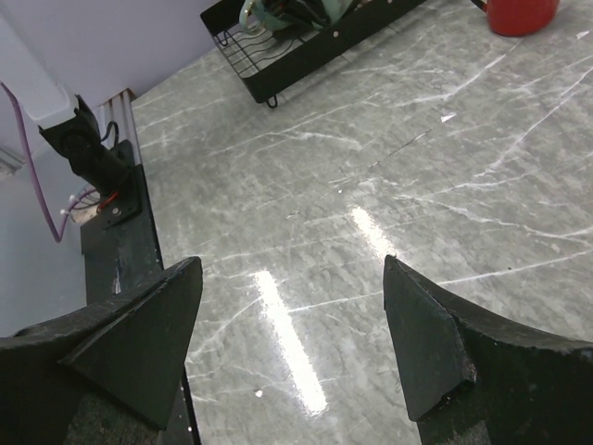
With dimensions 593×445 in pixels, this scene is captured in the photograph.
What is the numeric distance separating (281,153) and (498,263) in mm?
317

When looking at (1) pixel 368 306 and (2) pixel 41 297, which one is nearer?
(1) pixel 368 306

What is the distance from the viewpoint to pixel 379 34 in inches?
23.22

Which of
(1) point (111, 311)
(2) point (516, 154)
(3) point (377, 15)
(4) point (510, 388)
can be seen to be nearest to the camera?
(4) point (510, 388)

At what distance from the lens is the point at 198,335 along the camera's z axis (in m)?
0.42

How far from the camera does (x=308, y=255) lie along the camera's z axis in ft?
1.39

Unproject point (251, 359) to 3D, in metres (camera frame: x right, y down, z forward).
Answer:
(-0.055, 0.146, 0.382)

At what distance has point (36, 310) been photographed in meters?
0.54

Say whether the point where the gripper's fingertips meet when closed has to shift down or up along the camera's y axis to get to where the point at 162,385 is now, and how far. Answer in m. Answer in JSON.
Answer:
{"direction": "down", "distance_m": 0.031}

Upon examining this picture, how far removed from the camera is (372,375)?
33.2 centimetres

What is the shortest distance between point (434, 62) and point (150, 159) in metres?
0.48

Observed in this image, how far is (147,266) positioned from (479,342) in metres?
0.50

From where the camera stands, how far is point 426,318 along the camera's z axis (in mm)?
94

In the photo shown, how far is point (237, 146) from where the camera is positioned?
570 mm

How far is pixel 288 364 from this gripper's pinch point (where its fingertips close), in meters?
0.25

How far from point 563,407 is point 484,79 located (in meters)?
0.50

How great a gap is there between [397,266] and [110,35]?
2.713 feet

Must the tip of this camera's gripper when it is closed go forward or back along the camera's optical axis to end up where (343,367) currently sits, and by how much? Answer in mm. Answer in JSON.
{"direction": "forward", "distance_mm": 195}

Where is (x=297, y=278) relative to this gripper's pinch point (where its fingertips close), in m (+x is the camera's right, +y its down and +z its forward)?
(-0.001, 0.047, 0.263)

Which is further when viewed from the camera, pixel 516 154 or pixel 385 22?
pixel 385 22

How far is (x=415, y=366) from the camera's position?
103mm

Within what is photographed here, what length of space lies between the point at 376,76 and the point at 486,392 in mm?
541

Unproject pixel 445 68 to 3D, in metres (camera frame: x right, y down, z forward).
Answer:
(0.195, -0.210, 0.499)

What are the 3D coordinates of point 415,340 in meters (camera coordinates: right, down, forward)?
(0.032, 0.034, 0.103)

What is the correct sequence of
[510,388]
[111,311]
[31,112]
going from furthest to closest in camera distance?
[31,112]
[111,311]
[510,388]

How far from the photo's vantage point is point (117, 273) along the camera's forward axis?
1.681 ft

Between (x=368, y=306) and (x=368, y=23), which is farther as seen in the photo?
(x=368, y=23)
